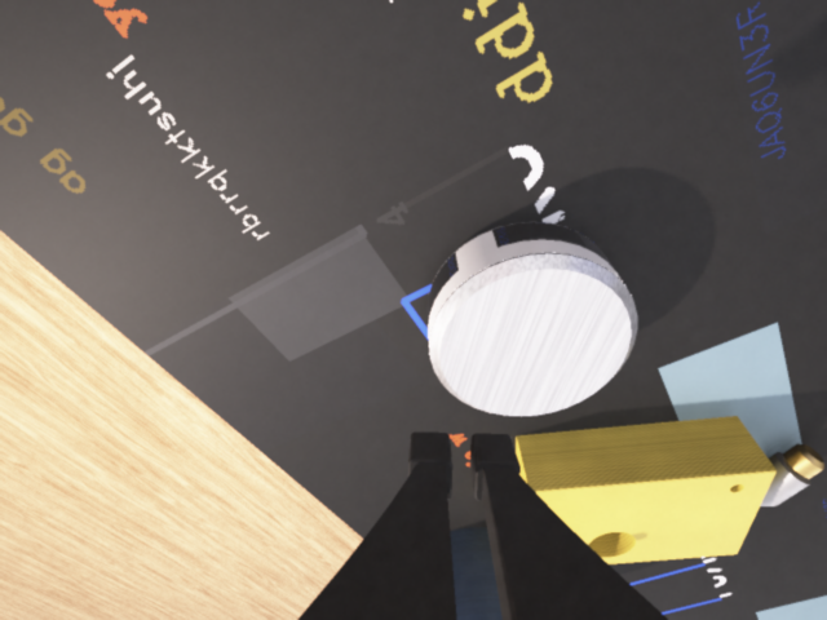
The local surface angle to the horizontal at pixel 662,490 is 0 degrees.
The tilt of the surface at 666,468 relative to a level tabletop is 90 degrees.
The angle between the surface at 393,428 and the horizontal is 0 degrees.
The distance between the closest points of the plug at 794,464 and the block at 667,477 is 0.5in.
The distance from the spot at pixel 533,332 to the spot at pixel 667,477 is 4.9in.
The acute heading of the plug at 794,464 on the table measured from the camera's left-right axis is 63 degrees.
